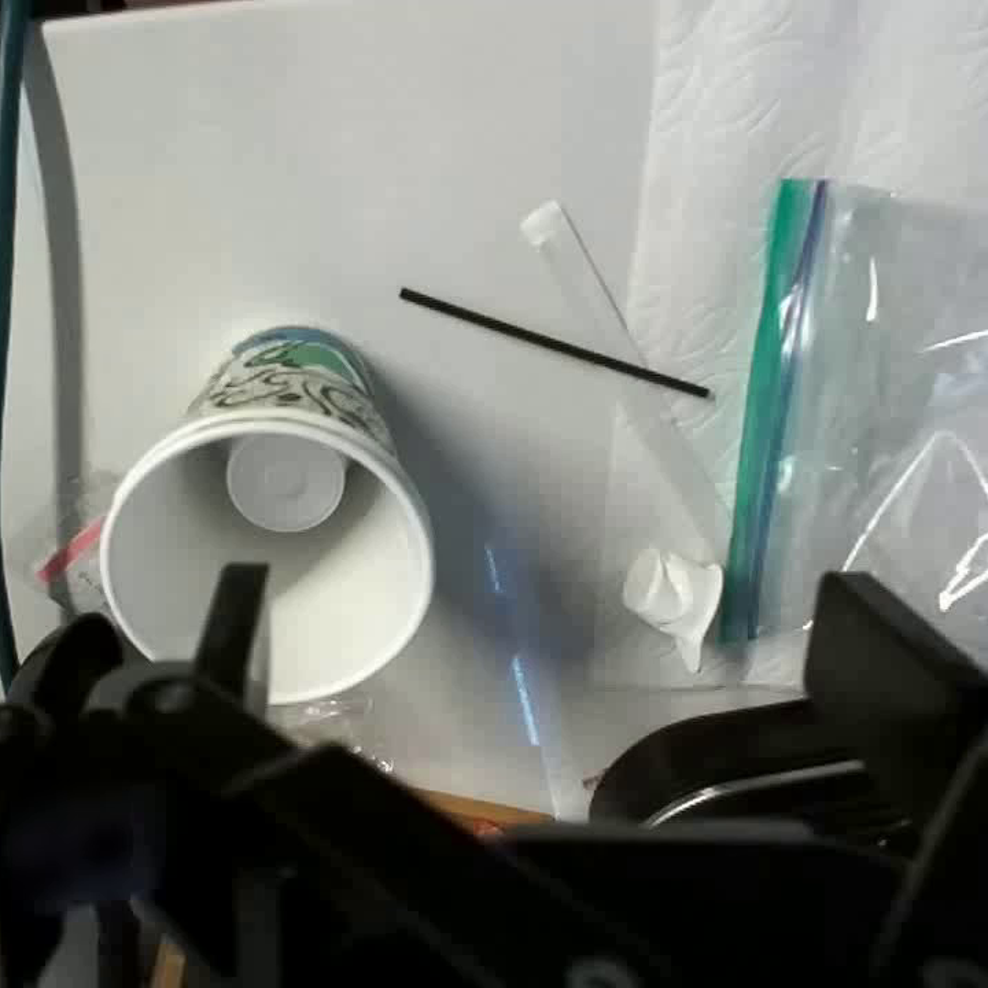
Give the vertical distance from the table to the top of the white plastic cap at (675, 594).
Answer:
Approximately 1.0 in.
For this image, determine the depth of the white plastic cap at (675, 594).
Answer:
Approximately 15.7 in.
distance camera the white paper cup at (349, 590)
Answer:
Approximately 12.5 in.
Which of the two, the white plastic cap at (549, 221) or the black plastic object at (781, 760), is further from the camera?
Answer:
The black plastic object.
